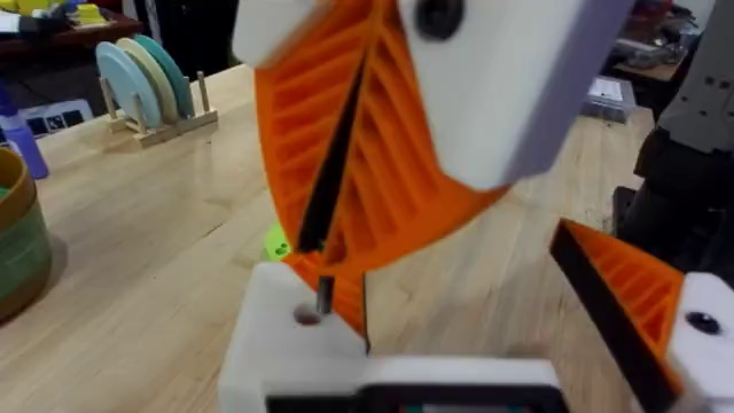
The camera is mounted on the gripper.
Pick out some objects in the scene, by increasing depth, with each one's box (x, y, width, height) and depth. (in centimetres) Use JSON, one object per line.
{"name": "lime green object", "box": [0, 204, 52, 95], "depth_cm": 32.0}
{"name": "lime green object", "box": [265, 224, 26, 36], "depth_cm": 39.2}
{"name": "light blue plate", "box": [95, 41, 66, 86], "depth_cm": 52.2}
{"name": "beige plate", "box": [116, 38, 62, 86], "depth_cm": 53.1}
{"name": "teal plate", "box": [133, 34, 62, 84], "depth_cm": 57.7}
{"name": "clear plastic box", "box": [581, 76, 56, 47], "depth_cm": 76.6}

